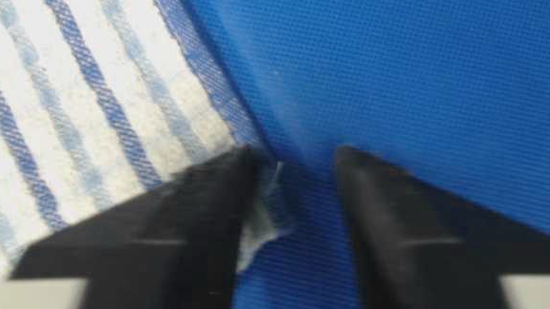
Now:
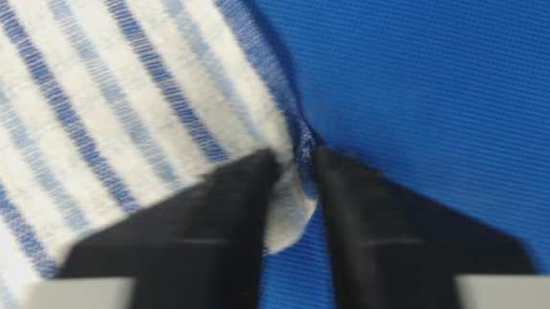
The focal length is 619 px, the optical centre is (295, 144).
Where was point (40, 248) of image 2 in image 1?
hidden
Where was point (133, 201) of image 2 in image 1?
hidden
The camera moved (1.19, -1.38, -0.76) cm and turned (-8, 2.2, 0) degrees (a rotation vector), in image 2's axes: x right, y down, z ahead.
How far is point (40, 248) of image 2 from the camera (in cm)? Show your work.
Same point in image 1: hidden, so can't triangulate
Estimated depth ≈ 17.4 cm
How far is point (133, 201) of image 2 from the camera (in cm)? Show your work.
Same point in image 1: hidden, so can't triangulate
Estimated depth ≈ 17.5 cm
